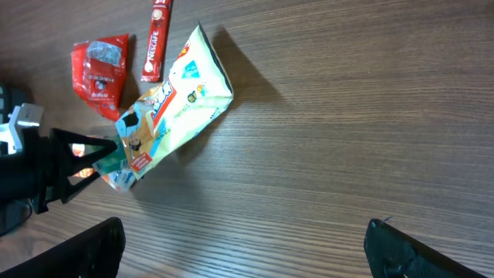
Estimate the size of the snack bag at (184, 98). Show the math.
Actual size ≈ 19.1 cm
Edges: (129, 164), (218, 59)
Size in pixels = √((218 − 129)² + (164 − 59)²) = 138 px
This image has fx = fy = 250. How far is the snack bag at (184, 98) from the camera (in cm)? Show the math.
Depth = focal length × actual size / size in pixels = 250 × 19.1 / 138 = 34.6 cm
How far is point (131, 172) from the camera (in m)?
0.398
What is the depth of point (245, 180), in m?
0.342
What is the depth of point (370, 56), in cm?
28.6
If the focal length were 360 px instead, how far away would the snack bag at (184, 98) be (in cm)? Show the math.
Depth = focal length × actual size / size in pixels = 360 × 19.1 / 138 = 49.8 cm
